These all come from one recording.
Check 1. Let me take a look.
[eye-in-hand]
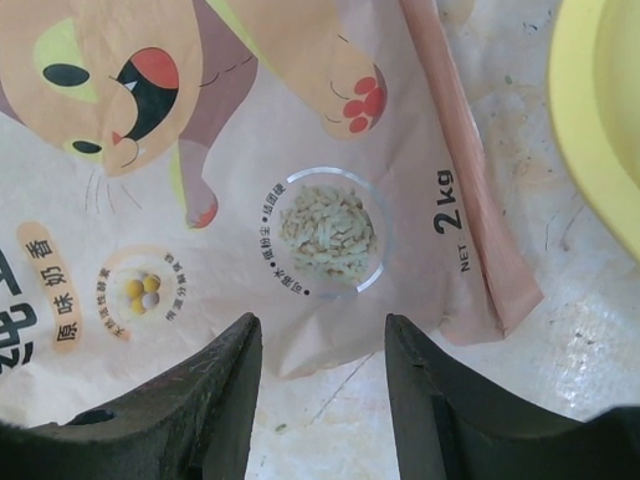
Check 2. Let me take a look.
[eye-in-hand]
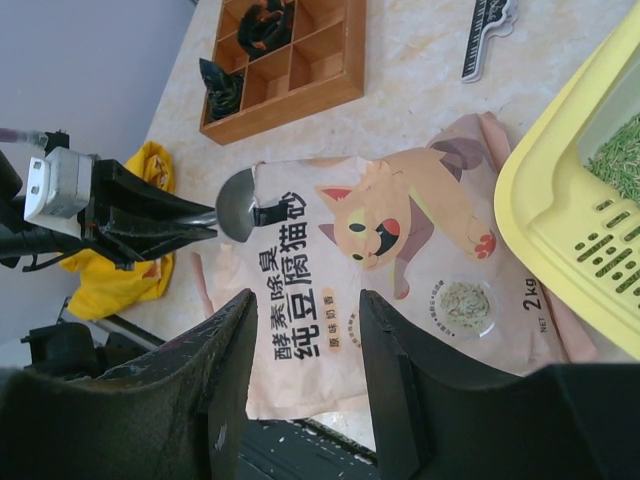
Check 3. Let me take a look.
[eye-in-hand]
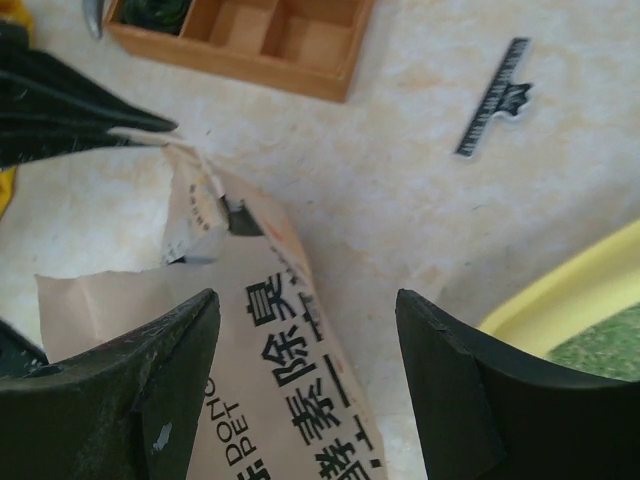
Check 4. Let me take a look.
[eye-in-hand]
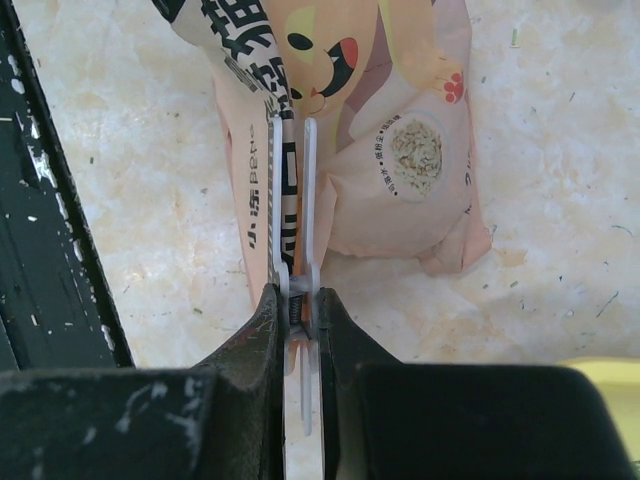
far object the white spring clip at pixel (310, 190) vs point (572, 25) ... point (572, 25)
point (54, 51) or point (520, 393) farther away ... point (54, 51)
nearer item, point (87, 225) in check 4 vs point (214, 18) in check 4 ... point (214, 18) in check 4
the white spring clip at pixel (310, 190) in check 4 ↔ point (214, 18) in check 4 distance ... 7.5 cm
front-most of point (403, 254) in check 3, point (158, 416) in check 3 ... point (158, 416) in check 3
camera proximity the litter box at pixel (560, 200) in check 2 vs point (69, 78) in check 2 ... the litter box at pixel (560, 200) in check 2
